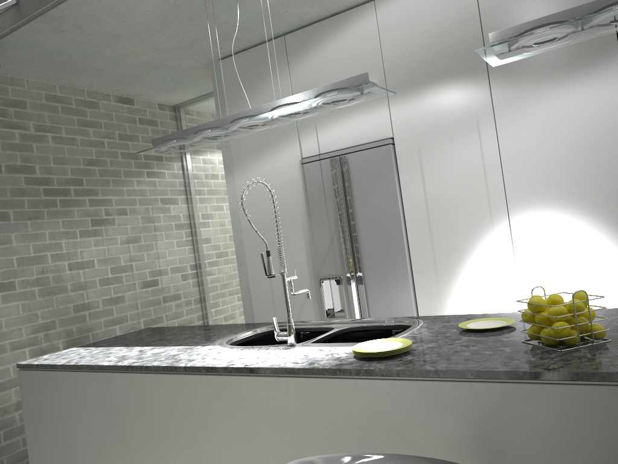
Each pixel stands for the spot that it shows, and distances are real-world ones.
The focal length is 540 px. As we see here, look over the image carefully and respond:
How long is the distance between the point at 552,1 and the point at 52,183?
3.83 m

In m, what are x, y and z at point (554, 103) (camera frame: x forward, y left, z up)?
(3.12, -1.43, 0.75)

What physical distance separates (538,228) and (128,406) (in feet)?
8.08

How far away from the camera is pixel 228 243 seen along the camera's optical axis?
5349 mm

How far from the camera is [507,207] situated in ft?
10.9

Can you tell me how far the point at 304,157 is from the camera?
13.3ft

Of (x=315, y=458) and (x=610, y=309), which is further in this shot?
(x=610, y=309)

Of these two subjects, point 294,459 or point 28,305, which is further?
point 28,305

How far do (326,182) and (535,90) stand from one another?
1.50 meters

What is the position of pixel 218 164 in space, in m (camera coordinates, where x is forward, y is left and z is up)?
(5.35, 0.90, 0.68)

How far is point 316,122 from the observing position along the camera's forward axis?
3.98 meters

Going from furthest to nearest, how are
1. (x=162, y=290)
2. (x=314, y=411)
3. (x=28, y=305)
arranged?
(x=162, y=290) > (x=28, y=305) > (x=314, y=411)

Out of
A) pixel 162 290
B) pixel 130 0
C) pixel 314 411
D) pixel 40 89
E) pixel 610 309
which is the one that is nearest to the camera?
pixel 314 411

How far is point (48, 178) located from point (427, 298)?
10.2 feet

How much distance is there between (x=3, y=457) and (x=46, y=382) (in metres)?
1.58

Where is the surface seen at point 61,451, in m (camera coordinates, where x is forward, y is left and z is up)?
(2.68, 1.24, -1.10)

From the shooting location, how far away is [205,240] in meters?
5.51

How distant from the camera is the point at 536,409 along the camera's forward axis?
147 cm

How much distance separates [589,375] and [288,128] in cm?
308

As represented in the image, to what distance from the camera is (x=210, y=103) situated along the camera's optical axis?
17.6ft

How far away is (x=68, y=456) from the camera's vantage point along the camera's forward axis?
2651 mm

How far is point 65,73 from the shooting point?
428 centimetres
